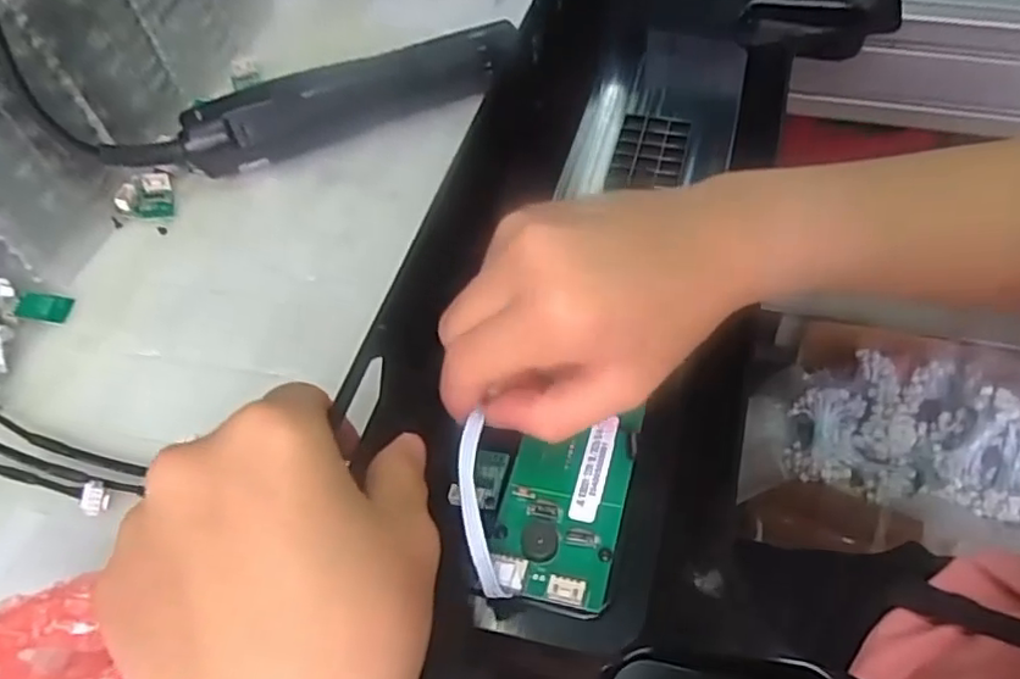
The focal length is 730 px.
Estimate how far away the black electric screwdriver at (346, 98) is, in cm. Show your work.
Edges: (183, 147), (508, 53)
Real size across the line of sight ≈ 19.4 cm
Size in the image = √((508 - 183)² + (147 - 53)²) = 338 px
Distance from the camera = focal length × real size / size in the image = 730 × 19.4 / 338 = 41.9 cm
